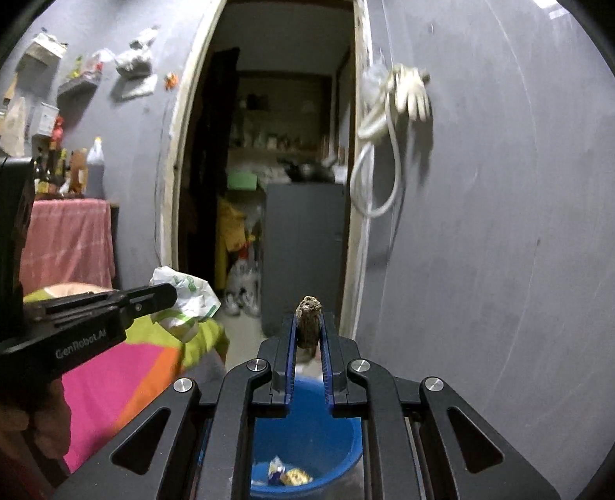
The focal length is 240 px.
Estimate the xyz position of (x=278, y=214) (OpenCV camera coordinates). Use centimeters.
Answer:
(-14.3, -17.5, 116.3)

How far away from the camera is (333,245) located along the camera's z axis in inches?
48.98

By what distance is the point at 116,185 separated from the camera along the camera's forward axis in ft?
2.276

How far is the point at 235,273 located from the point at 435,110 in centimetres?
156.3

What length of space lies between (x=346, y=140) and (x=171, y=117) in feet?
4.029

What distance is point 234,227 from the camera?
1724 millimetres

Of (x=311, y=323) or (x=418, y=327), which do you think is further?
(x=418, y=327)

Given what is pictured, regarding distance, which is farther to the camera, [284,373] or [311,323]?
[311,323]

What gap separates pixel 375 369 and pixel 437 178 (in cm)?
64.6

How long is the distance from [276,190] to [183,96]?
0.636m

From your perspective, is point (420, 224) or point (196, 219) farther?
point (196, 219)

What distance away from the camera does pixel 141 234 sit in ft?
2.451

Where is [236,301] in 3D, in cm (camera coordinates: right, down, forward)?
(-49.8, 35.9, 159.7)

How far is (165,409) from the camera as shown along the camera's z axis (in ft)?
0.158

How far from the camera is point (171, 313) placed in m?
0.160

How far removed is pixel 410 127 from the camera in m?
0.688

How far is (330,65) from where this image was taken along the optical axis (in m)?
1.708

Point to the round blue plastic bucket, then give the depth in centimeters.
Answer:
(345,437), 29.6 centimeters
